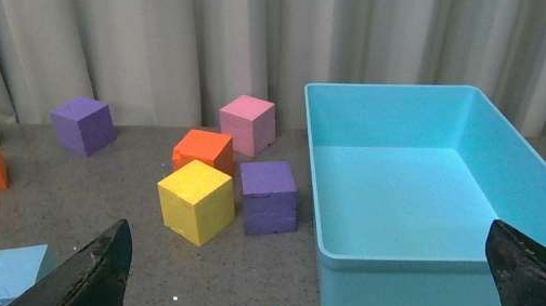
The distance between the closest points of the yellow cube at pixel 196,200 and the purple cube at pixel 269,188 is 0.01 meters.
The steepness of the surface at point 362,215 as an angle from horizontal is 1 degree.
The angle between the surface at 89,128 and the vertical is 1 degree.
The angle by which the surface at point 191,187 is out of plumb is 87 degrees.
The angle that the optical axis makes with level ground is 32 degrees.
